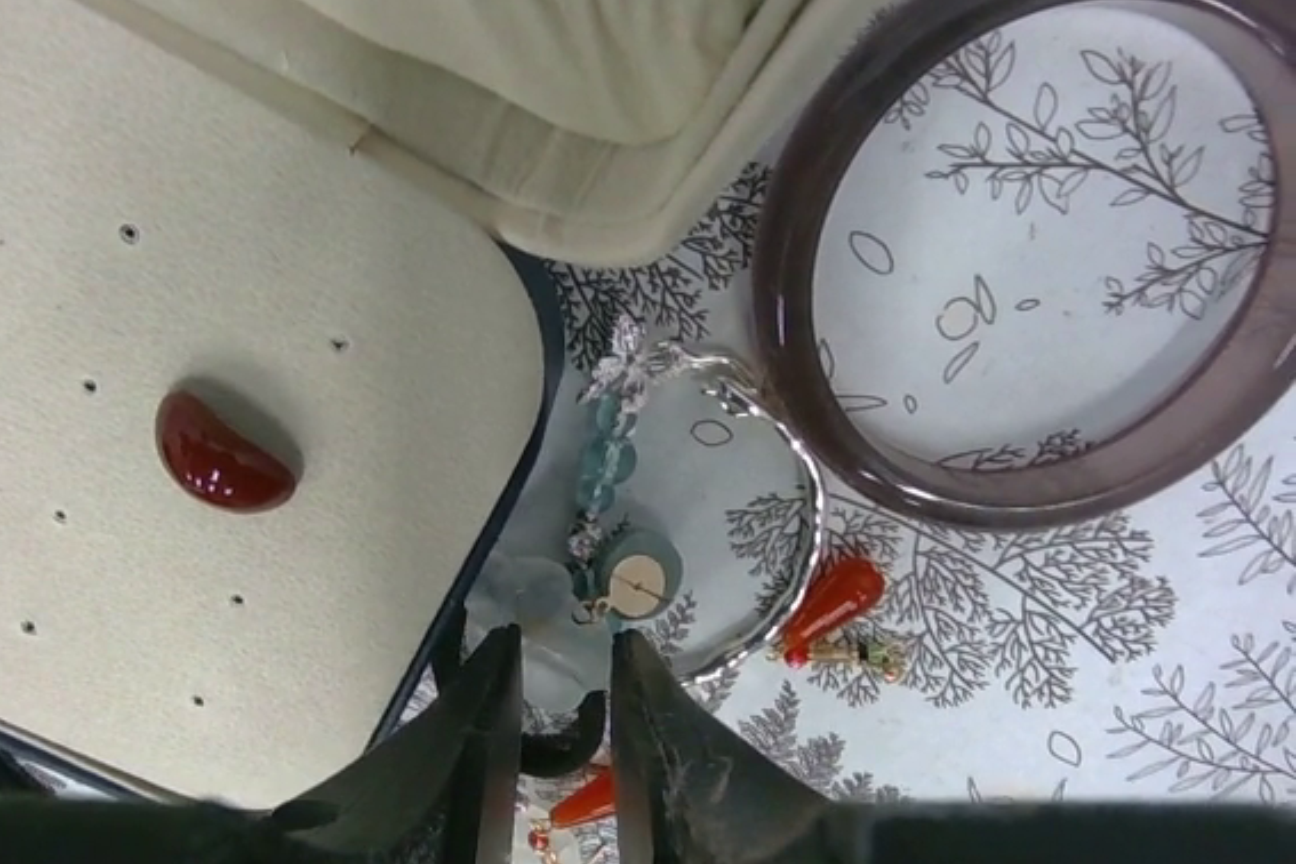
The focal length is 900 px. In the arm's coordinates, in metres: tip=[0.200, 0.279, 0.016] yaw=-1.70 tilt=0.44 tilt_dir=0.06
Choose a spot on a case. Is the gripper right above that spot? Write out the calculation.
Case: at (124, 188)
Spot straight below the gripper: (572, 629)
Error right in the image ≈ -0.046 m
Error up in the image ≈ 0.074 m
Image right, in the arm's axes = (cos(yaw), sin(yaw)) = (cos(-1.70), sin(-1.70)) = (-0.129, -0.992)
Image up, in the arm's axes = (-sin(yaw), cos(yaw)) = (0.992, -0.129)
Move = error right * image right + error up * image up = -0.046 * (-0.129, -0.992) + 0.074 * (0.992, -0.129) = (0.079, 0.036) m
Goal = tip + move = (0.200, 0.279) + (0.079, 0.036) = (0.279, 0.315) m
Distance to move = sqrt(0.079^2 + 0.036^2) = 0.087 m
Lined up (within 0.02 m)? 0.087 >= 0.02, so no
